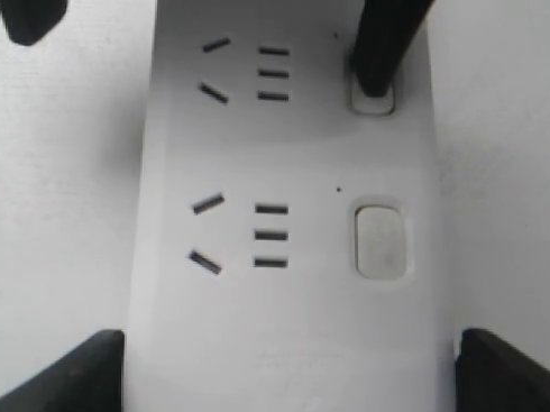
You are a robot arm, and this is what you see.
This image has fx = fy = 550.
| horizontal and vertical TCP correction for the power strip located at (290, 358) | left 0 centimetres, up 1 centimetre |
